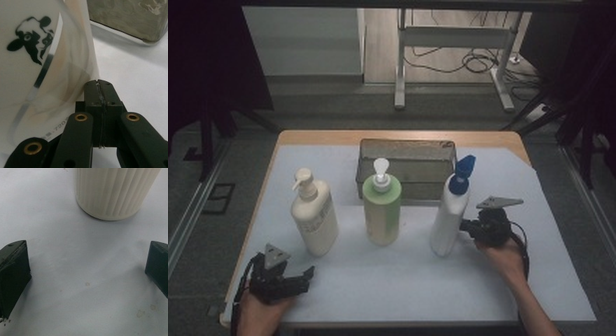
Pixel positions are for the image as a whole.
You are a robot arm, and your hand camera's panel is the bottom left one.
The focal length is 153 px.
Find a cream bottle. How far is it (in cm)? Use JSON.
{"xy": [113, 192], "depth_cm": 9.7}
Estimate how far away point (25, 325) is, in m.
0.090
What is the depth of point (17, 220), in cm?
12.1
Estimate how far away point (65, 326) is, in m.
0.090
